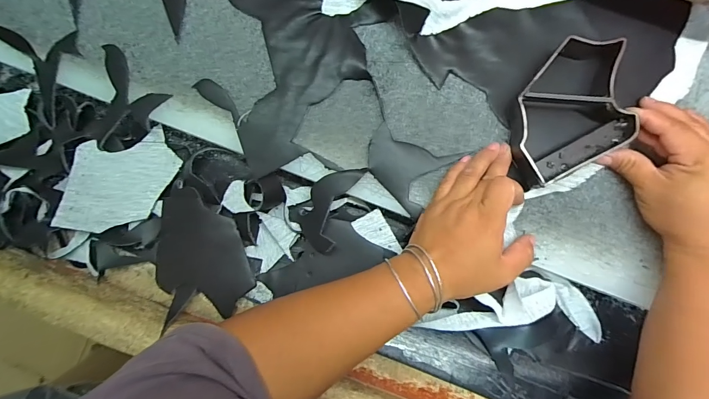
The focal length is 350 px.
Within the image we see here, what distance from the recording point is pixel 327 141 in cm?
36.5

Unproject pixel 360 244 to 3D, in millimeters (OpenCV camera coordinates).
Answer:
(7, 48, 368)

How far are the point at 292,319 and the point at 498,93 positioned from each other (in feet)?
0.974

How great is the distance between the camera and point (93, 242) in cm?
36.2

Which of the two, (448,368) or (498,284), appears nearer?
(498,284)

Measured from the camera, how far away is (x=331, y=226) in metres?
0.374

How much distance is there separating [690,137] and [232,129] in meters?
0.417

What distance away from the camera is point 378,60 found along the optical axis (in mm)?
363

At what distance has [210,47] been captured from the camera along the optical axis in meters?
0.368

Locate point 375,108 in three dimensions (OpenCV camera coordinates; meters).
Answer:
(0.022, -0.095, 0.361)

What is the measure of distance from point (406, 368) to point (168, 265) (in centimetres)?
27.9

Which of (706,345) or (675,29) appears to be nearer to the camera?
(706,345)

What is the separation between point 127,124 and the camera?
1.314 ft

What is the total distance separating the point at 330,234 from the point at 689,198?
1.054 ft

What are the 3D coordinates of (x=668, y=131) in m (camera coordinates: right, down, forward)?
(0.274, -0.059, 0.301)

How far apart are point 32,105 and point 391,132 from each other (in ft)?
1.324

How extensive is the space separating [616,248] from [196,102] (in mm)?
462

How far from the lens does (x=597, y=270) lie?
35.0 cm

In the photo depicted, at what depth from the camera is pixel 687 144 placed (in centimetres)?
29.1

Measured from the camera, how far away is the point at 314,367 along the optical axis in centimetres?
25.7

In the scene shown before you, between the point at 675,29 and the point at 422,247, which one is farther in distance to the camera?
the point at 675,29
